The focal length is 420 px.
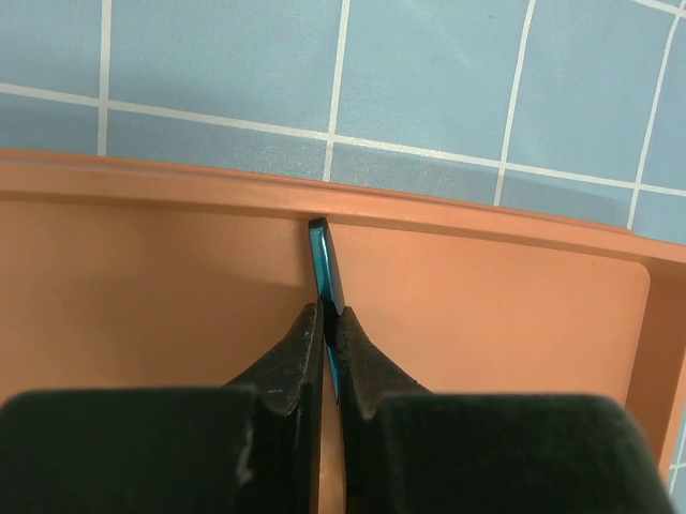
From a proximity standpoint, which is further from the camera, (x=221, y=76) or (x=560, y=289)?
(x=560, y=289)

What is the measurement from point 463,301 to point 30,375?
161 mm

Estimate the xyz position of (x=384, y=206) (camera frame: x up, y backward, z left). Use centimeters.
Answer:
(1.8, -13.8, -1.6)

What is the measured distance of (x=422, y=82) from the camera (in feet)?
0.563

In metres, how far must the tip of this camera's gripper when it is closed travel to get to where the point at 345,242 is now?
0.027

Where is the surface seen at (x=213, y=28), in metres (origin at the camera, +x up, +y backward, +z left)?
(0.082, -0.147, 0.043)

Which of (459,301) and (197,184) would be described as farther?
(459,301)

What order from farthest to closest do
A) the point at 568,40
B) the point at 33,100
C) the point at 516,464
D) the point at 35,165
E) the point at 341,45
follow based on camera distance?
the point at 568,40 > the point at 341,45 > the point at 33,100 > the point at 35,165 > the point at 516,464

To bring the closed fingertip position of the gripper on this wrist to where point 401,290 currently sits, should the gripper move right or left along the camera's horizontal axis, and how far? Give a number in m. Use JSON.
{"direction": "right", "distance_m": 0.028}

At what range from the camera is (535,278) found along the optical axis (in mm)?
183

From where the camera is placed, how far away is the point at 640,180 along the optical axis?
0.211 metres

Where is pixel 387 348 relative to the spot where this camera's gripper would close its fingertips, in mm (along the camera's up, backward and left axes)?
(-17, -21, -23)

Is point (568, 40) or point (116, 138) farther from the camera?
point (568, 40)

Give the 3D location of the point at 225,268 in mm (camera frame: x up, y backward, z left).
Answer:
(-3, -148, 39)

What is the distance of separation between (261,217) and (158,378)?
0.223 feet

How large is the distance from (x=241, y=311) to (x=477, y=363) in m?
0.104

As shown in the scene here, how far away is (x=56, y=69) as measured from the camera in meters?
0.137

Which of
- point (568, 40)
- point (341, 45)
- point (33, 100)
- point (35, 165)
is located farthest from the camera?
point (568, 40)

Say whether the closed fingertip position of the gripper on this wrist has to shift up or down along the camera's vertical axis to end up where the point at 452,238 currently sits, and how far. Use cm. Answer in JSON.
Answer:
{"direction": "up", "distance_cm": 2.8}

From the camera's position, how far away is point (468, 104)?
17.9 centimetres

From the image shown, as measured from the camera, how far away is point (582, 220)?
0.634ft

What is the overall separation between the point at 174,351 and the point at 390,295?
0.083 meters

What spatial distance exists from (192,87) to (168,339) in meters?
0.090

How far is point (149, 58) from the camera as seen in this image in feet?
0.472

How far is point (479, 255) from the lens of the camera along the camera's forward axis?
17.3cm

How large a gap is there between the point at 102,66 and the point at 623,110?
0.226m

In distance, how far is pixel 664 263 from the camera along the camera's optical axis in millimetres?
188
